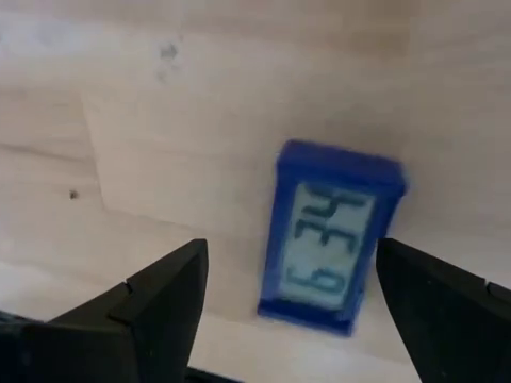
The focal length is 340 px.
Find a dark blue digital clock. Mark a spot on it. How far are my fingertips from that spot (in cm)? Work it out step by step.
Where the fingertips would meet: at (290, 251), depth: about 10.9 cm
Dark blue digital clock: at (333, 236), depth: about 10.1 cm
Ahead = object depth - fingertip depth = 10.1 - 10.9 = -0.8 cm
Right of the fingertips: about 1.2 cm
Down from the fingertips: about -0.6 cm
Straight-line distance = sqrt(ahead^2 + right^2 + down^2) = sqrt((-0.8)^2 + 1.2^2 + (-0.6)^2) = 1.6 cm
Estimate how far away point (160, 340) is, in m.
0.07
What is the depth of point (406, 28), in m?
0.08
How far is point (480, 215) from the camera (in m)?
0.10
